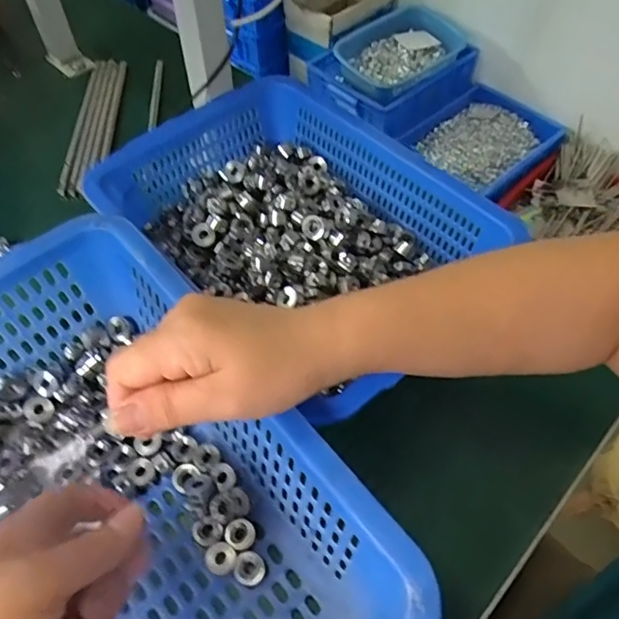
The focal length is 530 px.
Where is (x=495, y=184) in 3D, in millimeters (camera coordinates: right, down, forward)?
(549, -368, 1576)

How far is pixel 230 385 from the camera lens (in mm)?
256

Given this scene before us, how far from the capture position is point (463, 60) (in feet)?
5.695

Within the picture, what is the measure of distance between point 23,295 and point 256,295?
0.556 ft

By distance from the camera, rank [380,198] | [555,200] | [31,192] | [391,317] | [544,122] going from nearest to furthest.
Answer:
1. [391,317]
2. [380,198]
3. [31,192]
4. [555,200]
5. [544,122]

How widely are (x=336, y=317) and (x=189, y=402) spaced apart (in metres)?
0.087

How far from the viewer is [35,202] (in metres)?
0.570

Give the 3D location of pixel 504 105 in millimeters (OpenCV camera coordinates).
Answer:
(638, -666, 1748)

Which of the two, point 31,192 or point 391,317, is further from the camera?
point 31,192

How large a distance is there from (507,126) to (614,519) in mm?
1169

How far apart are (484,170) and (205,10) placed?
1267 millimetres

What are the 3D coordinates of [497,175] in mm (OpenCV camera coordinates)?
(548, -390, 1560)

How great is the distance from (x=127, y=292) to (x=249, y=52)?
1628 mm

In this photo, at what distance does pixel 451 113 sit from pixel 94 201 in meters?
1.583

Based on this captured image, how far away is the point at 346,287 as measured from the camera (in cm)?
41.5

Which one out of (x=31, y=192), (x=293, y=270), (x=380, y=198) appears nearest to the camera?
(x=293, y=270)

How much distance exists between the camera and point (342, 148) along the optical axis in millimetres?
510

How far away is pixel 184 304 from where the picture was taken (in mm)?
266

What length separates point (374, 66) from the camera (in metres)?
1.663

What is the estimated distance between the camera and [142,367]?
0.259 meters

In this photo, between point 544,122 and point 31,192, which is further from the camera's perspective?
point 544,122

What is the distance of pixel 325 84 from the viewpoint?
5.410 ft

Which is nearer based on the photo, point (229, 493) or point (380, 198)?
point (229, 493)
